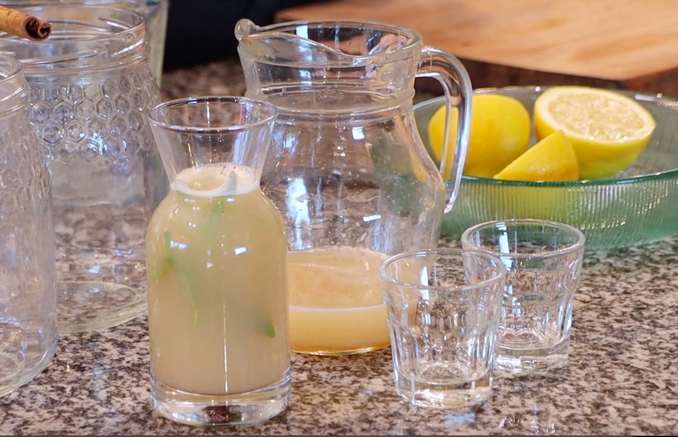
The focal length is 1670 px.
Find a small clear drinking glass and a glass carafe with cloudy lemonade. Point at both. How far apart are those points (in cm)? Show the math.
Small clear drinking glass: at (442, 325), depth ≈ 71.1 cm
Glass carafe with cloudy lemonade: at (217, 266), depth ≈ 67.8 cm
Offset in the image plane ≈ 9.7 cm
Depth offset = 71.1 - 67.8 = 3.3 cm
Straight-line distance = √(offset in the image plane² + depth offset²) = √(9.7² + 3.3²) = 10.2 cm
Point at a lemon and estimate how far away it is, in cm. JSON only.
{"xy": [595, 127], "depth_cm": 95.7}
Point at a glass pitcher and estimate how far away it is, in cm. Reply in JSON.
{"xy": [350, 164], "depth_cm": 76.1}
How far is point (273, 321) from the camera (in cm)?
69.9
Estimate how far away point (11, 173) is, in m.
0.735
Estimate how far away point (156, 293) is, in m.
0.694
